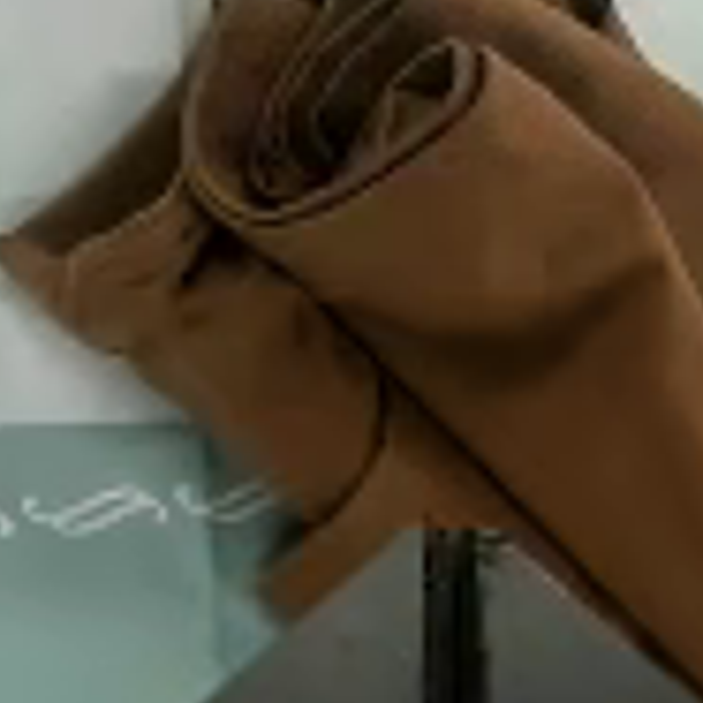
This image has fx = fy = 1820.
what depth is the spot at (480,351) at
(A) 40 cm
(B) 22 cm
A
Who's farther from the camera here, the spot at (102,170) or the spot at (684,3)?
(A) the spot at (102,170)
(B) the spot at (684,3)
B
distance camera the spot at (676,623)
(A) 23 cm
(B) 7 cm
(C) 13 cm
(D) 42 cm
D
